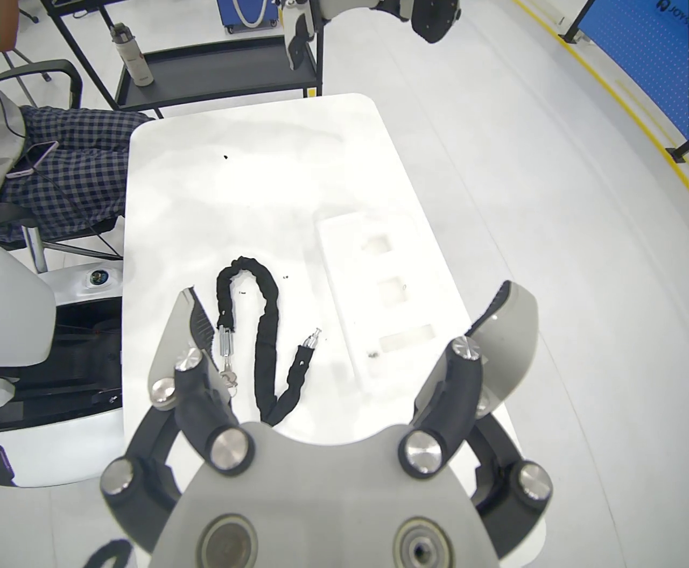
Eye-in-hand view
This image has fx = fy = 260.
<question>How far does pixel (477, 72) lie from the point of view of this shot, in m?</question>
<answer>1.719 meters</answer>
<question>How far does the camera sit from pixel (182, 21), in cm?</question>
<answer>192.8 centimeters</answer>
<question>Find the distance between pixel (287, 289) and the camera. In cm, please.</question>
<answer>46.5 centimeters</answer>
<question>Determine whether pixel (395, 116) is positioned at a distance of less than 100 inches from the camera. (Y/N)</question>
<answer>Y</answer>
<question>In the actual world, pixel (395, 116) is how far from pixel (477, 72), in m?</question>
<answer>0.865 meters</answer>
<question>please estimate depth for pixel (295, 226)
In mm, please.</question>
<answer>509 millimeters</answer>
